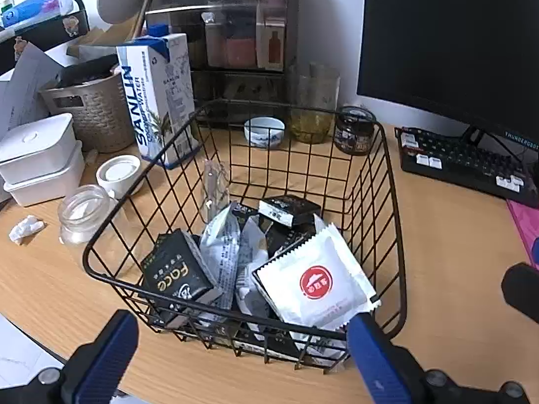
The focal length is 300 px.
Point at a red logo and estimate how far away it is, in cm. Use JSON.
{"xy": [314, 284], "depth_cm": 19.2}
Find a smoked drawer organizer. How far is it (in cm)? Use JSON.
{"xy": [235, 32], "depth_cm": 40.1}
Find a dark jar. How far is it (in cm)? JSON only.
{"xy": [353, 136], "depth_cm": 44.3}
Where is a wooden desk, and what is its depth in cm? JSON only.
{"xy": [452, 240], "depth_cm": 33.5}
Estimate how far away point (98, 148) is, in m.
0.491
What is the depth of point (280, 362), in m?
0.250
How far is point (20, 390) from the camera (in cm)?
6.2
